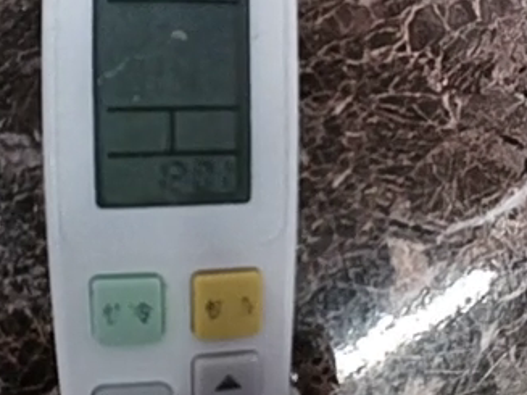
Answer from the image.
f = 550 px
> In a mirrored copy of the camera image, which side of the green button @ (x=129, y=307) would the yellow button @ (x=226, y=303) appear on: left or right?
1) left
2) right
1
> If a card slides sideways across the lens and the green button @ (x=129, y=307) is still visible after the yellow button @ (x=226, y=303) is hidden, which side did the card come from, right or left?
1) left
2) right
2
